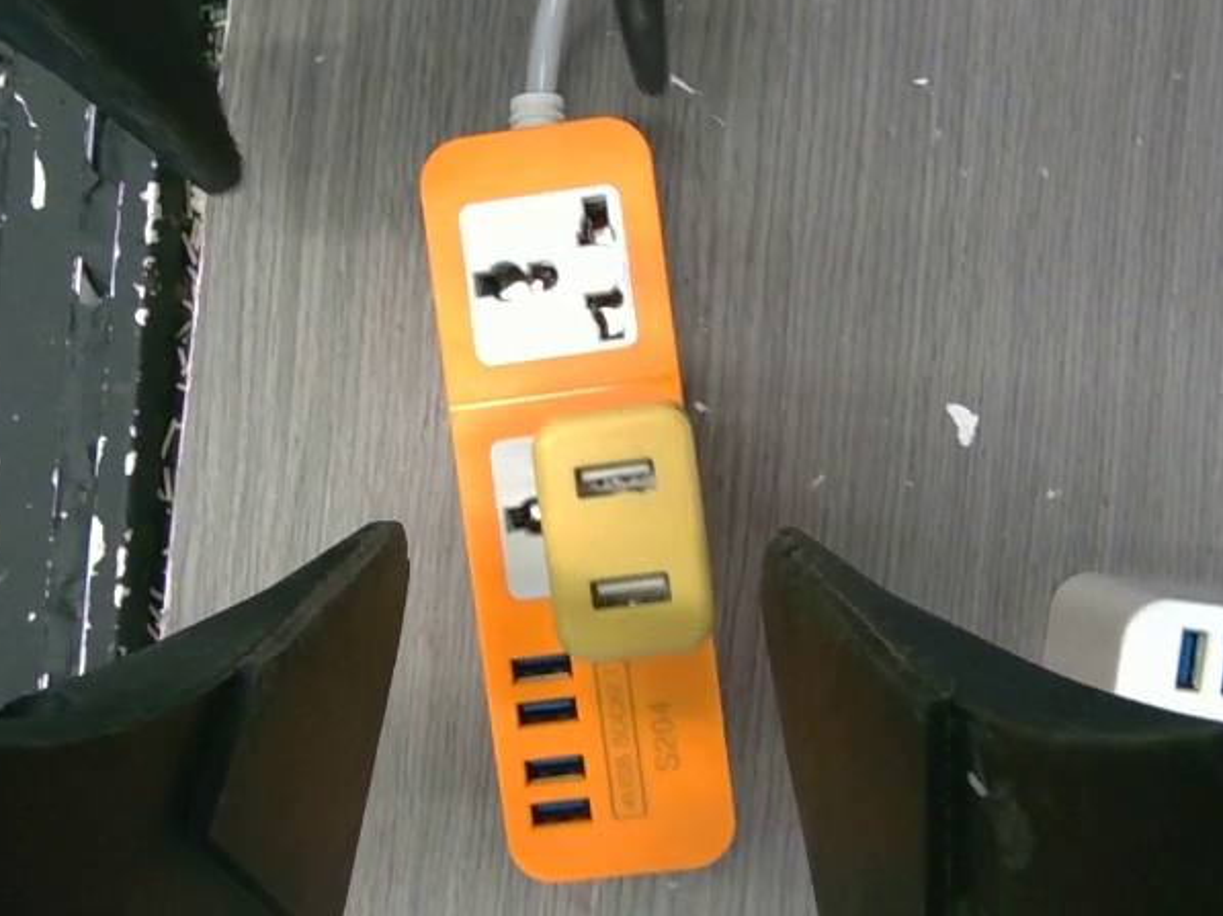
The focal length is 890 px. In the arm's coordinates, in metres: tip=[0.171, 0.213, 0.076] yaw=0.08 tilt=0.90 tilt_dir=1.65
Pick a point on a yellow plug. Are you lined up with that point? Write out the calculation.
Yellow plug: pixel (615, 455)
Going straight down, the gripper lands at: (577, 544)
Error right in the image: about 0.006 m
Error up in the image: about 0.016 m
Image right, in the arm's axes = (cos(yaw), sin(yaw)) = (cos(0.08), sin(0.08)) = (0.997, 0.080)
Image up, in the arm's axes = (-sin(yaw), cos(yaw)) = (-0.080, 0.997)
Move = error right * image right + error up * image up = 0.006 * (0.997, 0.080) + 0.016 * (-0.080, 0.997) = (0.005, 0.016) m
New position = tip + move = (0.171, 0.213) + (0.005, 0.016) = (0.176, 0.229) m
Length of the move = sqrt(0.005^2 + 0.016^2) = 0.017 m
Lined up (within 0.02 m)? 0.017 < 0.02, so yes
